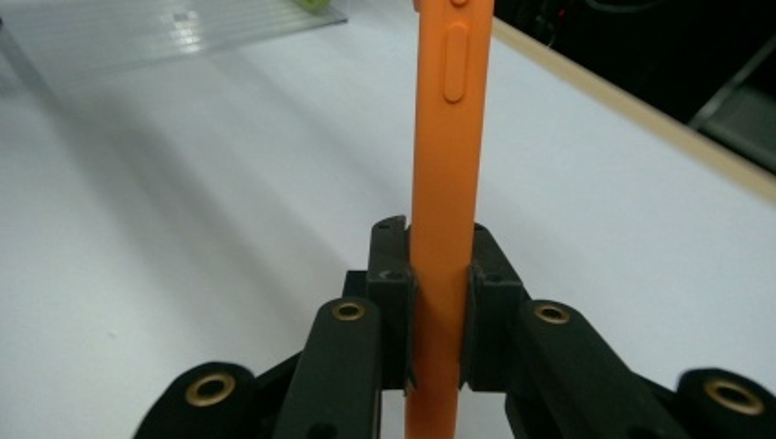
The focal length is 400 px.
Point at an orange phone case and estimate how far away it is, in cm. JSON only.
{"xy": [449, 165], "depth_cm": 7.2}
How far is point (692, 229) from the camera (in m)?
0.244
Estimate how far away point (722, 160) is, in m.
0.350
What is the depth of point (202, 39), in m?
0.283
